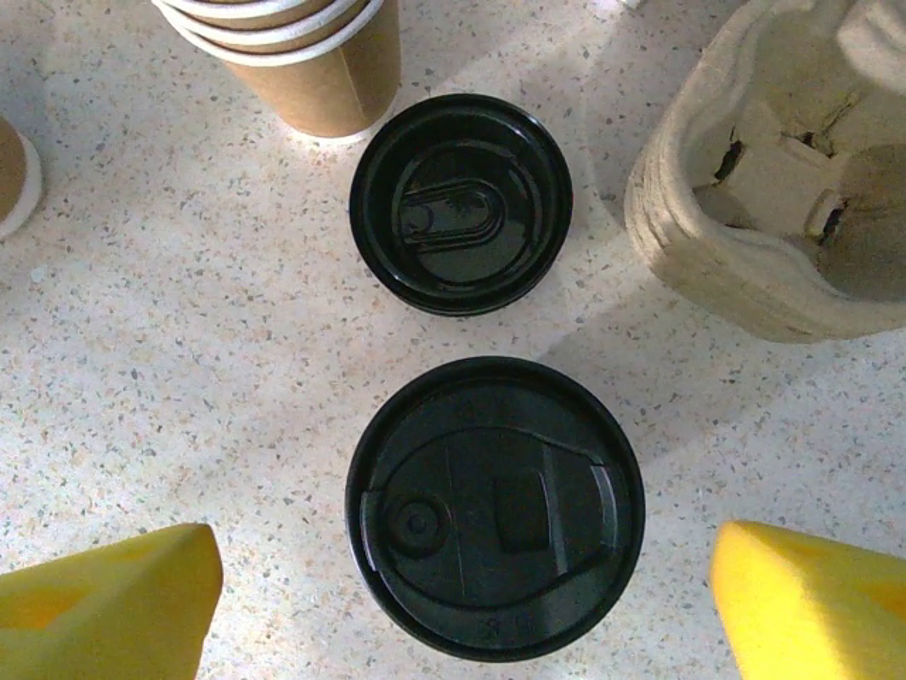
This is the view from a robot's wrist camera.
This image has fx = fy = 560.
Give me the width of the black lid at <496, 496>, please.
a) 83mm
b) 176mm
a)
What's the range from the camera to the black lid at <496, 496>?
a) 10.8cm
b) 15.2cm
b)
